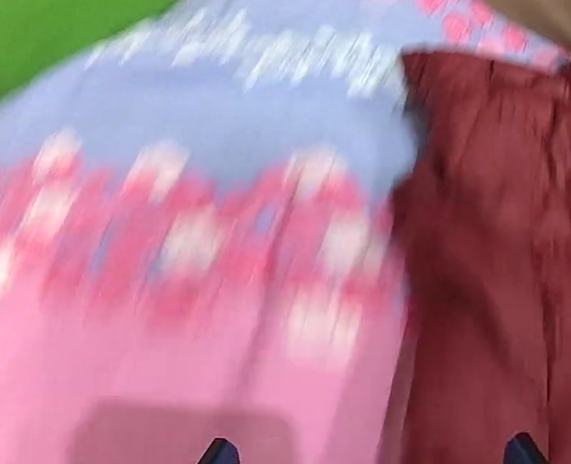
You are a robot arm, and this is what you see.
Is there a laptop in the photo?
No, there is no laptop in view.
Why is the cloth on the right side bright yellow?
It isn't yellow; it's dark red.
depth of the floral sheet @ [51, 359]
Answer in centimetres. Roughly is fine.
About 19 centimetres from the camera.
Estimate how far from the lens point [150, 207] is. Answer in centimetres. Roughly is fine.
Roughly 26 centimetres.
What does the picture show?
A blurry close view of a dark red cloth lying on a pink and blue fabric with a flower-like pattern, with a bright green area in one corner and two dark gripper tips at the bottom edge.
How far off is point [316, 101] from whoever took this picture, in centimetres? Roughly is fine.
The camera is 33 centimetres from point [316, 101].
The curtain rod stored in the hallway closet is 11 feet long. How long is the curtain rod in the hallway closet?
The curtain rod is 11 feet long.
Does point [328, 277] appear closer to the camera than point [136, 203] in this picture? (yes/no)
Yes.
